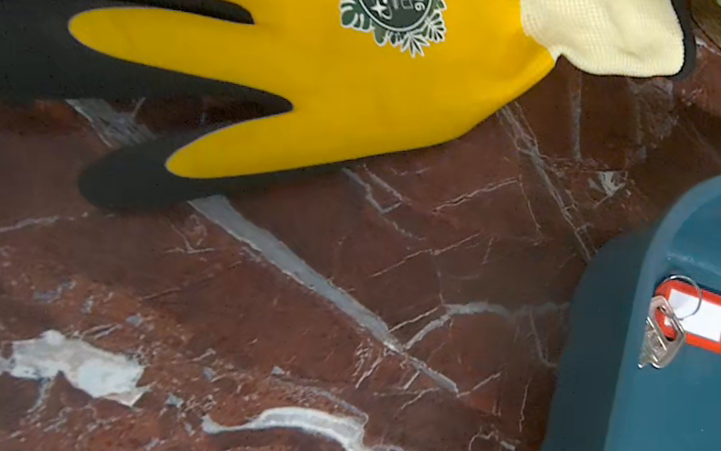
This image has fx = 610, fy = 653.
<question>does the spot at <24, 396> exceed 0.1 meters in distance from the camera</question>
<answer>yes</answer>
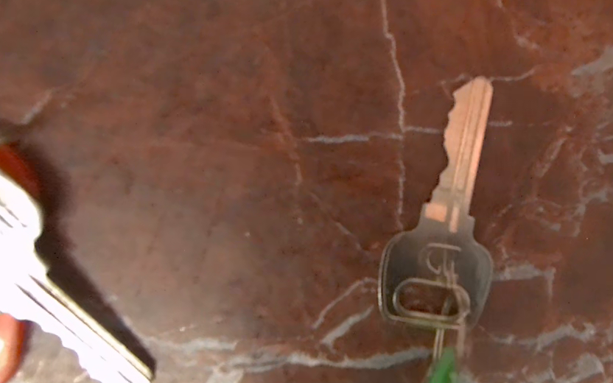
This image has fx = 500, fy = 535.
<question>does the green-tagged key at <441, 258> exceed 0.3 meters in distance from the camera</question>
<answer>no</answer>
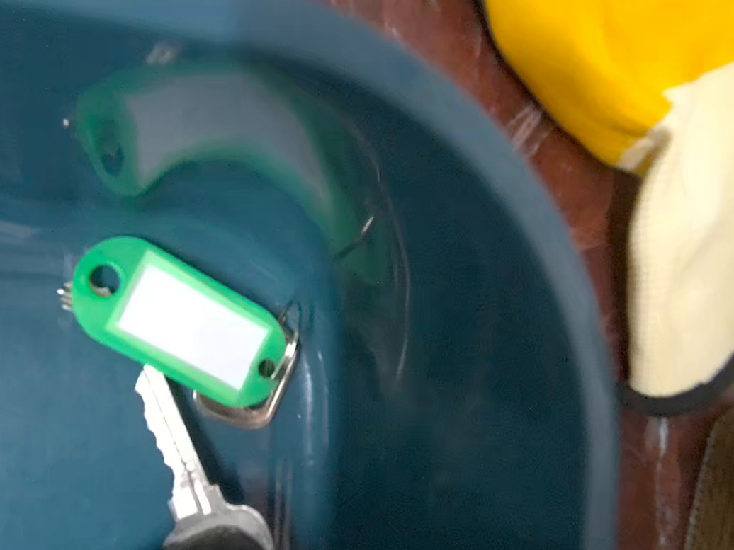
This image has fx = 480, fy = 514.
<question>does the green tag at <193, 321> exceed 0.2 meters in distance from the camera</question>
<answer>no</answer>
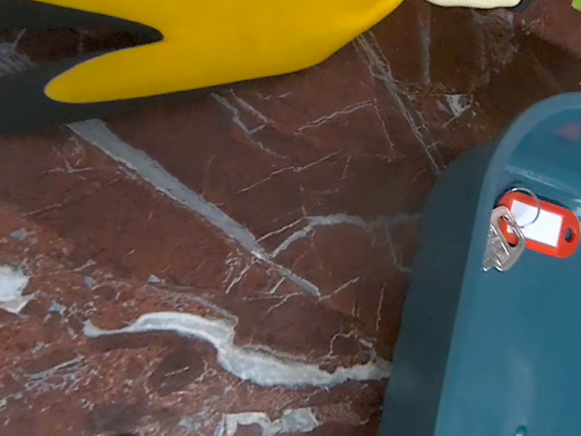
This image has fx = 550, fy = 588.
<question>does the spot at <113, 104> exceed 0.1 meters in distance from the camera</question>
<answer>yes</answer>
